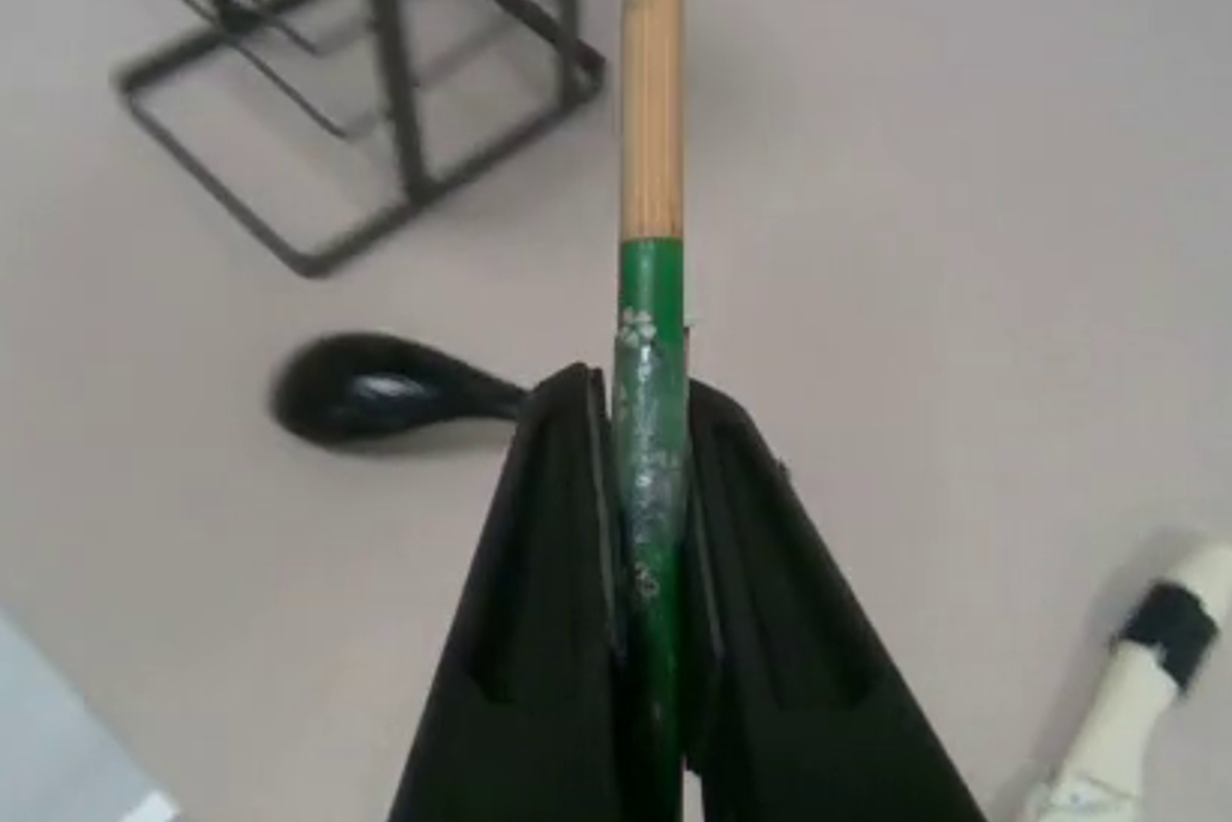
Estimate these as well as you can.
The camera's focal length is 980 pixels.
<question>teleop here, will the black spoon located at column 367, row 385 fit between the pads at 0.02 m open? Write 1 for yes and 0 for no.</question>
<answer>0</answer>
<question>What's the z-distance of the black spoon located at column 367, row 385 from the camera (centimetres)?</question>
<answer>The camera is 31.0 cm from the black spoon located at column 367, row 385.</answer>
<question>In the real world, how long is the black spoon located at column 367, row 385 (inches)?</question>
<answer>Around 2.6 in, longest side.</answer>
